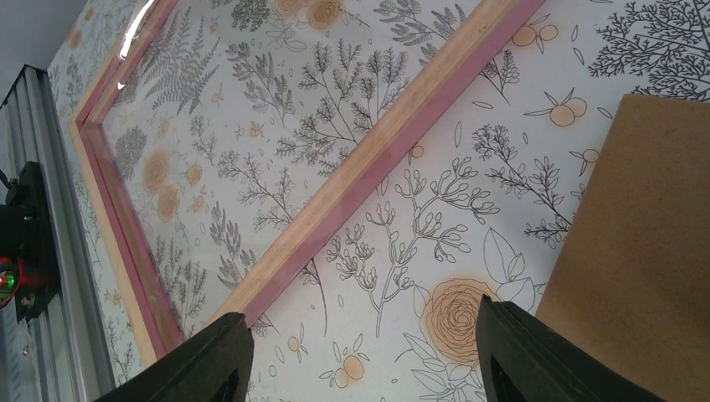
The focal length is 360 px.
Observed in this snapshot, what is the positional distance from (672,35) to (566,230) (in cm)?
9.1

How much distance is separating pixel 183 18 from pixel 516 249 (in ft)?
1.198

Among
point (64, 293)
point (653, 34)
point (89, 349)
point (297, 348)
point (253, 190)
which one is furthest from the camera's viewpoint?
point (64, 293)

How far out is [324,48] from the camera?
0.806ft

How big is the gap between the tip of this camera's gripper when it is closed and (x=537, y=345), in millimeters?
44

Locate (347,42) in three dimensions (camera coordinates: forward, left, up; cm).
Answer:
(23.6, 0.6, 10.7)

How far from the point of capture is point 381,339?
0.187m

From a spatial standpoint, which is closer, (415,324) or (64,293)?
(415,324)

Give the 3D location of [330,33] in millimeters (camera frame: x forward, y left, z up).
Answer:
(245, 18, 117)

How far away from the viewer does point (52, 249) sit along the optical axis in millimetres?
385

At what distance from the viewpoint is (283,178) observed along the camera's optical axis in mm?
242

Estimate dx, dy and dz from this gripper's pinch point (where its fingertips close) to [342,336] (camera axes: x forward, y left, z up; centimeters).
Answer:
(10.3, 0.9, -3.9)

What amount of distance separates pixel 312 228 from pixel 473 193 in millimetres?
89

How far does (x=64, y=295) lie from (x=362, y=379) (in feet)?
1.125

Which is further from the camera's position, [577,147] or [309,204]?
[309,204]

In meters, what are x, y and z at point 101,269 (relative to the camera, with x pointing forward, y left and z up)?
(0.340, 0.243, -0.062)

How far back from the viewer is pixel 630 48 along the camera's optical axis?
154 mm

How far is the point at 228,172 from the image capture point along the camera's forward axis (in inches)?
10.70

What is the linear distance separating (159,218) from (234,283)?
0.112 meters

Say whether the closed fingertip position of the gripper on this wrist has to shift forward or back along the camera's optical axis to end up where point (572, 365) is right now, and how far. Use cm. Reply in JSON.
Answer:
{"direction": "back", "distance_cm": 3.7}

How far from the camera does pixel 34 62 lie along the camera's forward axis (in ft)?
1.827

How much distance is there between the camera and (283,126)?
25.1 centimetres

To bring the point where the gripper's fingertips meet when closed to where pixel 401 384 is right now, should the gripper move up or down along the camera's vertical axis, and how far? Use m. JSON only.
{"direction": "down", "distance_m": 0.055}

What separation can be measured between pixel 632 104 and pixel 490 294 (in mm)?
98

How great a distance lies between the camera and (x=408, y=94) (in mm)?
175

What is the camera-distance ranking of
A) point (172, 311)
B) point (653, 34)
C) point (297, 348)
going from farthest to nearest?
point (172, 311), point (297, 348), point (653, 34)

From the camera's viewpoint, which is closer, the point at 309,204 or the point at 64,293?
the point at 309,204
